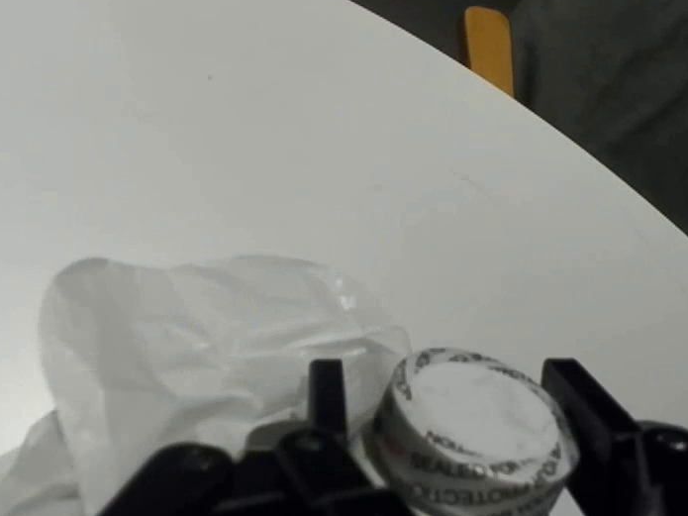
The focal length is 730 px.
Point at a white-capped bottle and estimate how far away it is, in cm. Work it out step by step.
Position in the image: (485, 418)
Edges: (385, 397), (562, 489)
Size in pixels = √((562 - 385)² + (489 - 397)²) = 199 px
Real size ≈ 3.7 cm
Depth = focal length × real size / size in pixels = 730 × 3.7 / 199 = 13.6 cm
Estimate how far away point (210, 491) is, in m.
0.110
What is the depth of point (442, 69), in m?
0.412
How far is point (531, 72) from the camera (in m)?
1.028
